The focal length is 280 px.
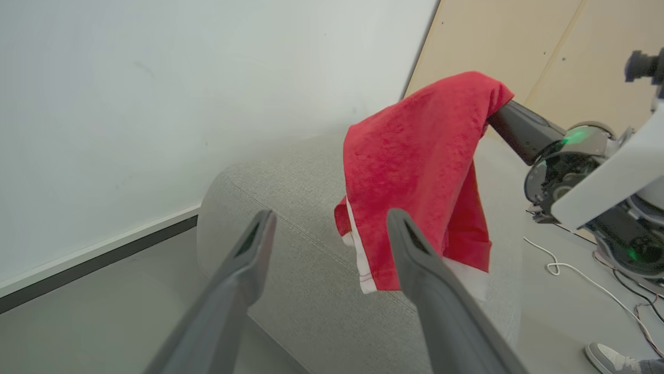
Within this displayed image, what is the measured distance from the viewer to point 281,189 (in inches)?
19.11

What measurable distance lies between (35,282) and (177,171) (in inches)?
13.88

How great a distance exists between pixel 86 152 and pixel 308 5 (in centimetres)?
65.5

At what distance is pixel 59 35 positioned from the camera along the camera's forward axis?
393mm

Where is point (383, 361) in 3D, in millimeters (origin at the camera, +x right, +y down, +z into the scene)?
(69, 234, 365)

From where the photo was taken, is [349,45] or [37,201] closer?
[37,201]

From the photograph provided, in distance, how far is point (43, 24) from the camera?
0.373 meters

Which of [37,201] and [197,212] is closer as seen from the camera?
[37,201]

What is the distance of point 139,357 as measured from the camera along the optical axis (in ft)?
1.626

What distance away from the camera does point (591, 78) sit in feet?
3.830

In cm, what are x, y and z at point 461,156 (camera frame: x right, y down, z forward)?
(9.2, -2.2, 20.1)

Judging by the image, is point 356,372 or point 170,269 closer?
point 356,372

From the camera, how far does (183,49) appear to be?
55.9cm

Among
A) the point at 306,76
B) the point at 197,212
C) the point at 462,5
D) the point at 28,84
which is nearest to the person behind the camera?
the point at 28,84

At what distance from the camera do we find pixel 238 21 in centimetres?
62.8

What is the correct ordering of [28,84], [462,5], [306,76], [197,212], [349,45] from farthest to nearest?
1. [462,5]
2. [349,45]
3. [306,76]
4. [197,212]
5. [28,84]

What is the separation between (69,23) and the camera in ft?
1.301

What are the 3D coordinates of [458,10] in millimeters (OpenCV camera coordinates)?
(592, -826, 1312)

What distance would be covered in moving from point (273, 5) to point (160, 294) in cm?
74.3

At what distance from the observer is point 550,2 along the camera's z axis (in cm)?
114.0

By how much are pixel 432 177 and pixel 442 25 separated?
1.464 metres

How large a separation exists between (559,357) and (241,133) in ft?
3.699

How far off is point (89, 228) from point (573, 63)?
5.820 ft
